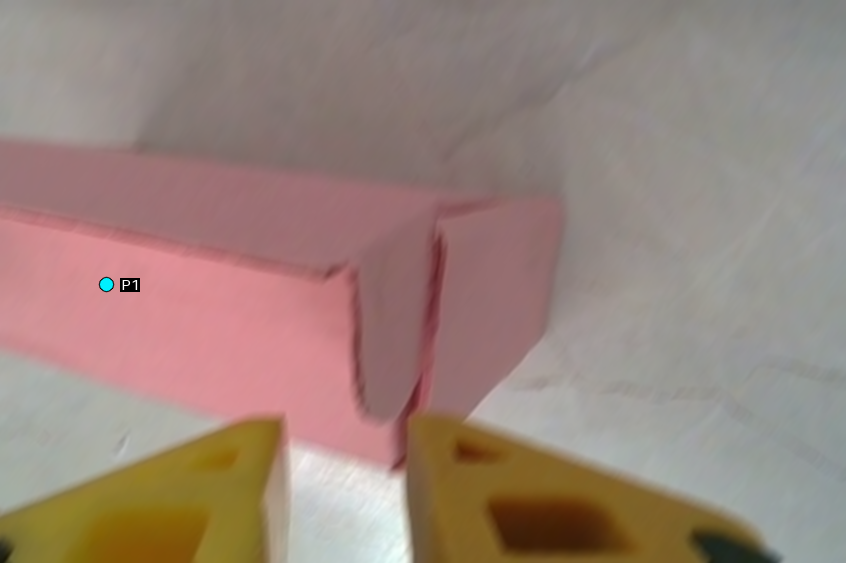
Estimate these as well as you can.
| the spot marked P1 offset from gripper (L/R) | 1.8 inches to the left. |
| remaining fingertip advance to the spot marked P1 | 2.4 inches. |
